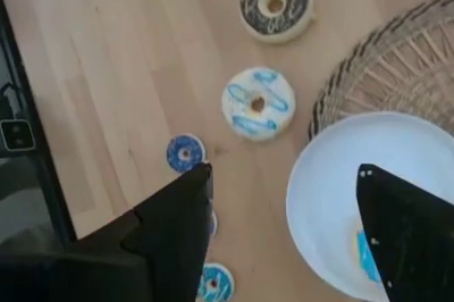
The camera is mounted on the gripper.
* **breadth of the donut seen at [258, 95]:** 8.1 cm
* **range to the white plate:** 37.7 cm
